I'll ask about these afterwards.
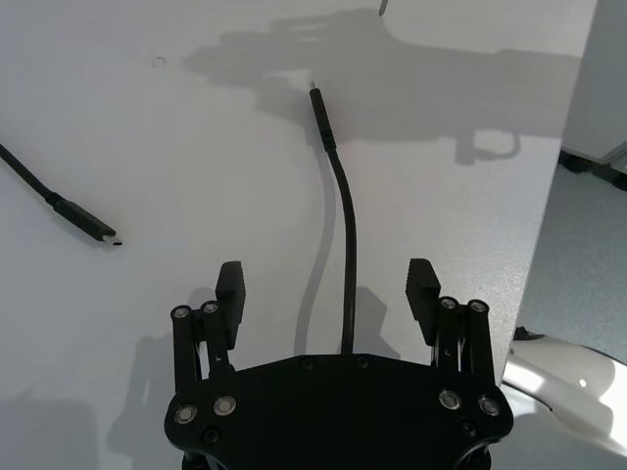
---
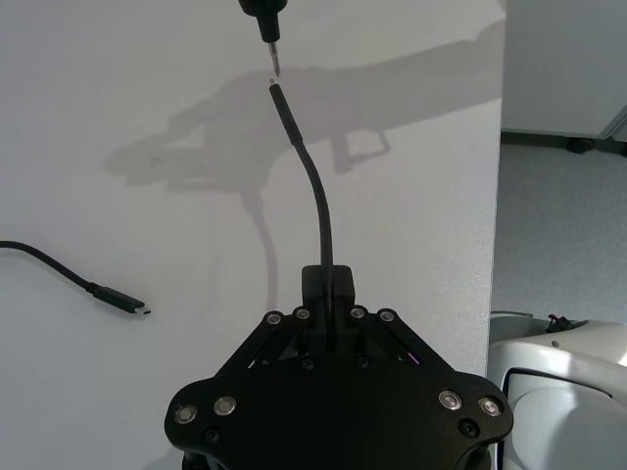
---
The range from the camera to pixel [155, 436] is 19.1 cm.
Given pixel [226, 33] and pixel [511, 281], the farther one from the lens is pixel [511, 281].
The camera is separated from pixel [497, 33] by 31.6 cm.
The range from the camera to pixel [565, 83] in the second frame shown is 118.3 cm.
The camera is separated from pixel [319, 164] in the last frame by 26.8 cm.
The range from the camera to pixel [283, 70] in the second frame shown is 31.7 cm.
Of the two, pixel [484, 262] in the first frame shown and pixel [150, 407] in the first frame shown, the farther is pixel [484, 262] in the first frame shown.
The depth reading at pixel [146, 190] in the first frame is 18.8 cm.
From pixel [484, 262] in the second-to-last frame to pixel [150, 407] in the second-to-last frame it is 17.3 cm.
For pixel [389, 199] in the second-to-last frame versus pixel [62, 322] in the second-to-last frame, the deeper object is pixel [389, 199] in the second-to-last frame.
